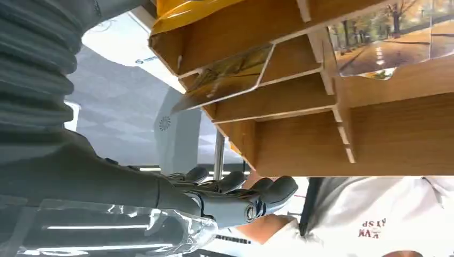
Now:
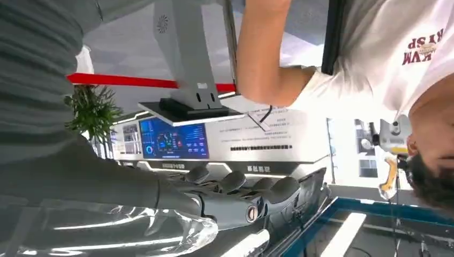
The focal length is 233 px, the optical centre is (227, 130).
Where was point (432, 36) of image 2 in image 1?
[378, 222]
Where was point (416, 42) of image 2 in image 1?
[368, 223]
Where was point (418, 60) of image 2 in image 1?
[369, 236]
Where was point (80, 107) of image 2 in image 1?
hidden
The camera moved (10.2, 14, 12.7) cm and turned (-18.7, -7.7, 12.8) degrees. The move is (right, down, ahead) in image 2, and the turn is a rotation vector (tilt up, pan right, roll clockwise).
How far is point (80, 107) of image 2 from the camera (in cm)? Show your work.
Same point in image 1: hidden, so can't triangulate
Depth by eye ~ 245.9 cm
